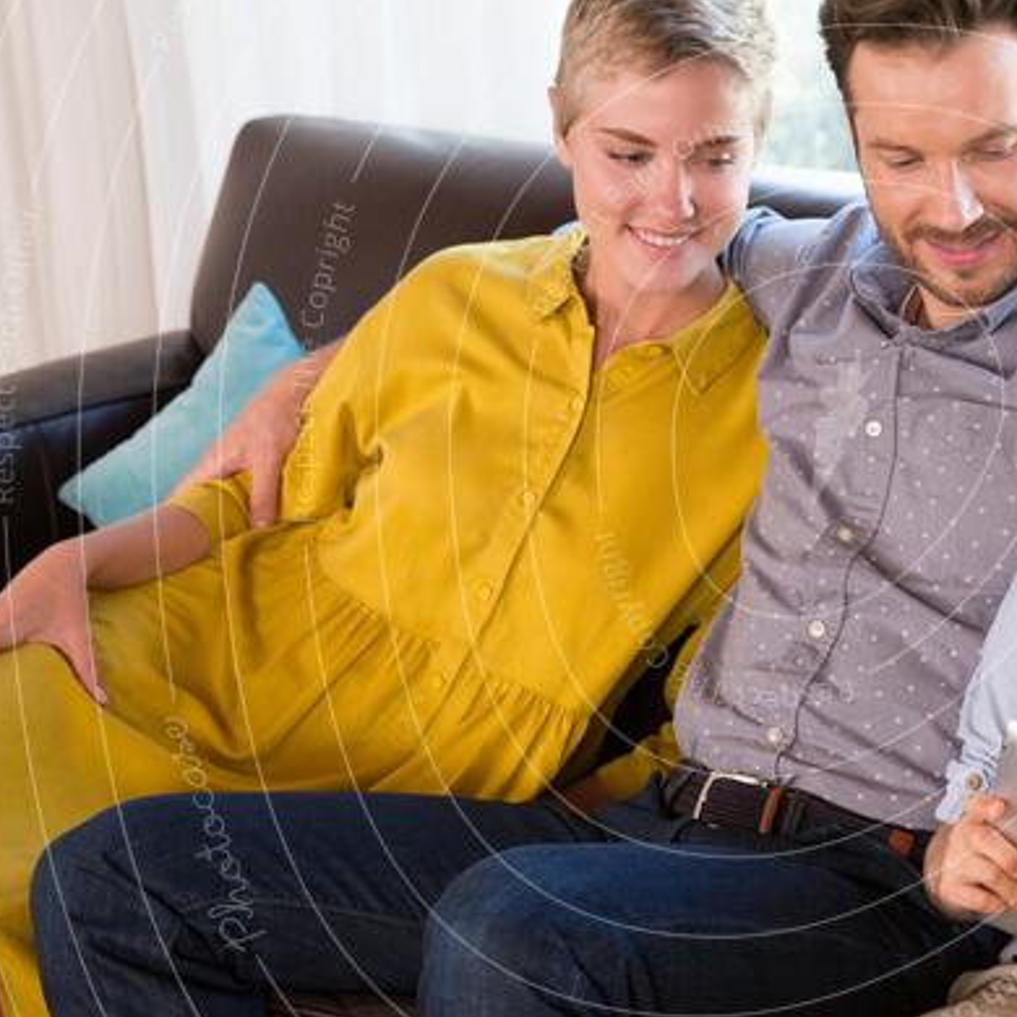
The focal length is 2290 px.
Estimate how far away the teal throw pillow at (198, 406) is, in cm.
223.6
